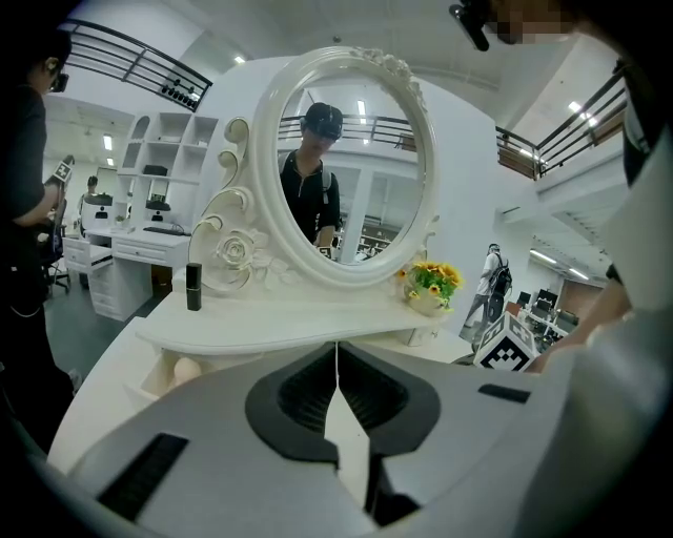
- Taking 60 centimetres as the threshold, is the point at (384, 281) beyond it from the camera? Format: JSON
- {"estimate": false}
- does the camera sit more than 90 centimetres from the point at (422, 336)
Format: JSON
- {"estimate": false}
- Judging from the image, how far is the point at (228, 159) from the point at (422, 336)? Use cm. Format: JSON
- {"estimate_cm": 61.7}
